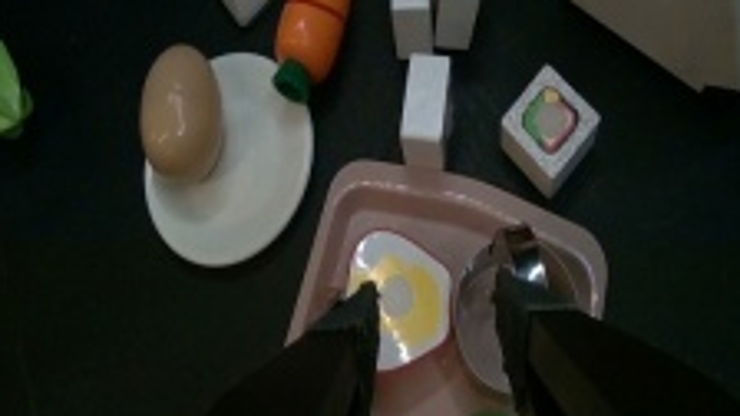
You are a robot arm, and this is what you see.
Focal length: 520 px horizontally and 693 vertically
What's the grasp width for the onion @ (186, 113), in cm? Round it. 4 centimeters
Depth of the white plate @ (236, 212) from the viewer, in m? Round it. 0.27 meters
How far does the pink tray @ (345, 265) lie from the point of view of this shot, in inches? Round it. 10 inches
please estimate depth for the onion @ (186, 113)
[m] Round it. 0.24 meters
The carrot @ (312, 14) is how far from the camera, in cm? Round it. 26 centimeters
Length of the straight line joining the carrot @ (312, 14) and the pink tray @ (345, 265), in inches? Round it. 4 inches
